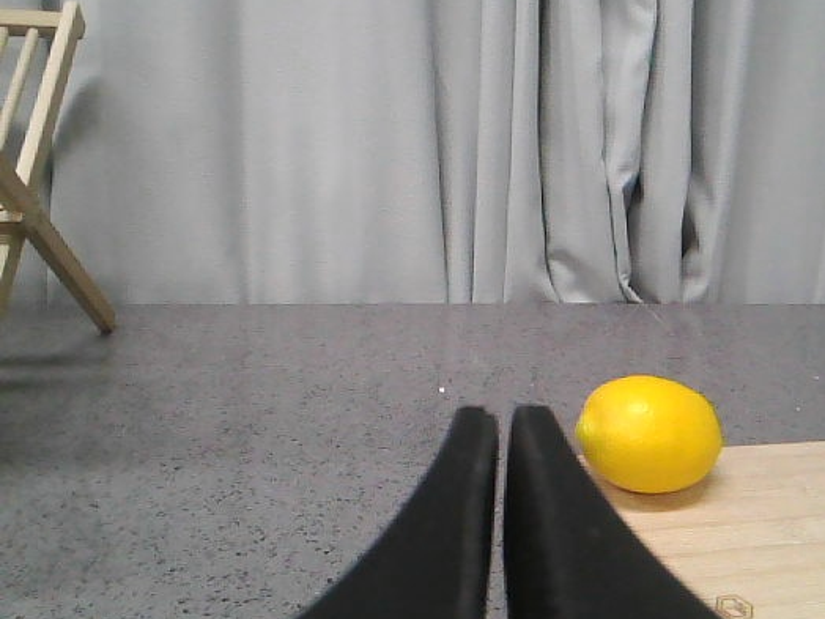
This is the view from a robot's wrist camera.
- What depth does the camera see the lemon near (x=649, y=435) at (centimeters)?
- around 41 cm
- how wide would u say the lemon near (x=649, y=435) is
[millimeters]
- around 77 mm
